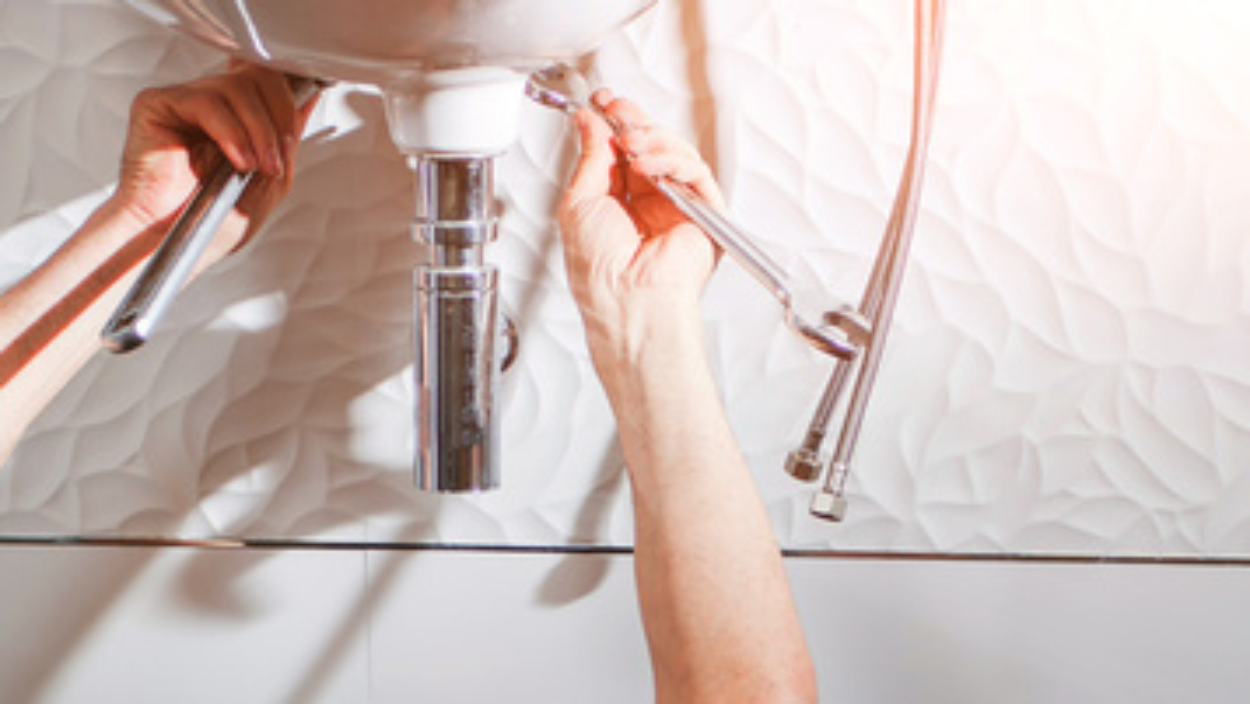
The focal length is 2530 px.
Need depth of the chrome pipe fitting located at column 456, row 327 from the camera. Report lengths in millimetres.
Somewhere near 1178 mm.
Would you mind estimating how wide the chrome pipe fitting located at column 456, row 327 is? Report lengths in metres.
Somewhere near 0.039 m.
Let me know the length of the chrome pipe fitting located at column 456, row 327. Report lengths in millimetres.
155 mm or so.
